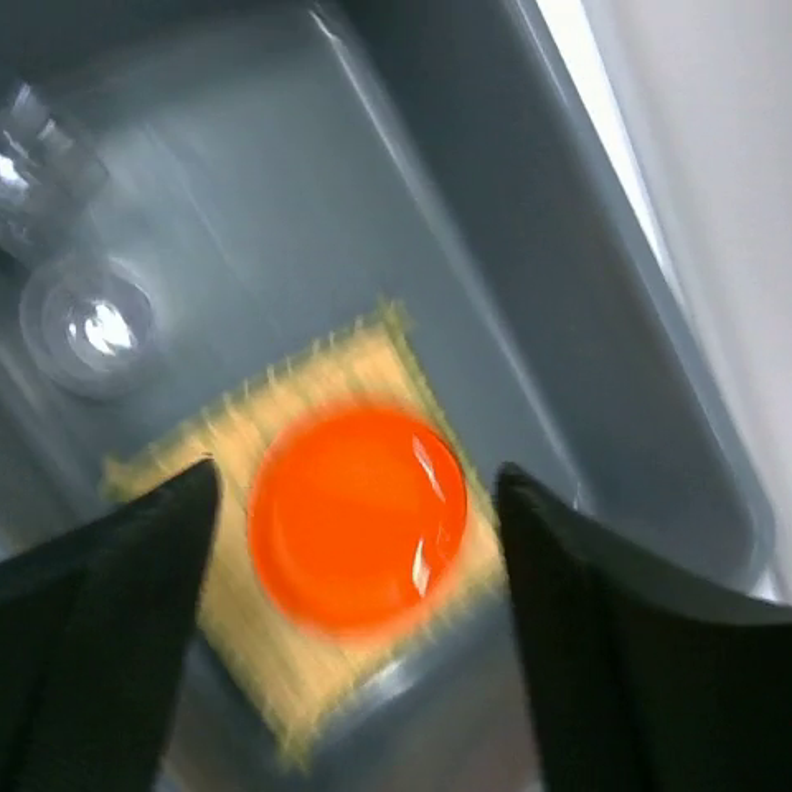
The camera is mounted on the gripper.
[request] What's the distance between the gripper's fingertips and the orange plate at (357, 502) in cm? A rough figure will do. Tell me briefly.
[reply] 28 cm.
